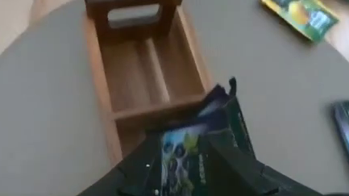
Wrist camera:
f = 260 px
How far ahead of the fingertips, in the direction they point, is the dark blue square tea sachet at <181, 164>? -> 0.029 meters.
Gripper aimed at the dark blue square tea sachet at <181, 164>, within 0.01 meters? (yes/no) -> No.
